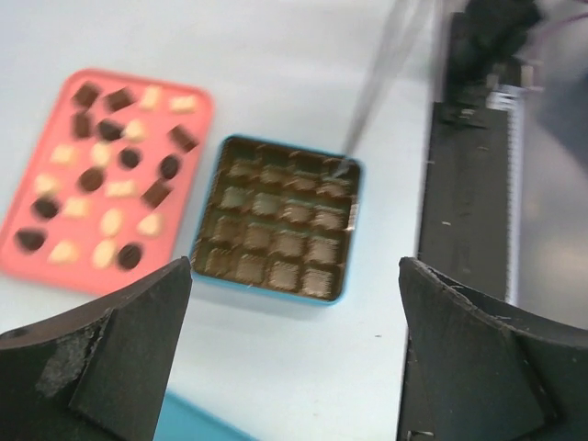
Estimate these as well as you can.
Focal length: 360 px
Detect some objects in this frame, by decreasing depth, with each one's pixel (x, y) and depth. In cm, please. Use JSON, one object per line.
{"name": "white chocolate piece", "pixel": [152, 94], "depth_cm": 50.9}
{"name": "pink tray", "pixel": [176, 118], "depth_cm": 50.7}
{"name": "dark brown chocolate piece", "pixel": [86, 96], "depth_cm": 50.5}
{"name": "dark brown chocolate piece", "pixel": [118, 100], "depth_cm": 50.3}
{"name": "dark brown chocolate piece", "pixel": [82, 121], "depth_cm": 49.6}
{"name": "white chocolate piece", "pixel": [134, 131], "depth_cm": 49.4}
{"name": "dark brown chocolate piece", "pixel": [179, 135], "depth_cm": 49.2}
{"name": "dark brown chocolate piece", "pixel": [110, 130], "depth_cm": 49.0}
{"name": "dark brown chocolate piece", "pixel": [169, 167], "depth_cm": 47.7}
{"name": "dark brown chocolate piece", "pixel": [92, 179], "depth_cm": 47.3}
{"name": "white chocolate piece", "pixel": [129, 187], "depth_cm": 47.0}
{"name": "brown chocolate mold tray", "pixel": [276, 218], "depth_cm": 46.7}
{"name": "dark brown chocolate piece", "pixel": [158, 191], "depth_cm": 46.7}
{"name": "dark brown chocolate piece", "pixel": [47, 208], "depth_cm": 45.9}
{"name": "white chocolate piece", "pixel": [111, 222], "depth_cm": 45.7}
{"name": "white chocolate piece", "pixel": [151, 225], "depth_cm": 45.4}
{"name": "white chocolate piece", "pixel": [64, 252], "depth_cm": 44.9}
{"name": "dark brown chocolate piece", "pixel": [29, 239], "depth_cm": 44.8}
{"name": "white chocolate piece", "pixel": [103, 255], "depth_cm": 44.6}
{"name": "dark brown chocolate piece", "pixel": [130, 254], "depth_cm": 44.4}

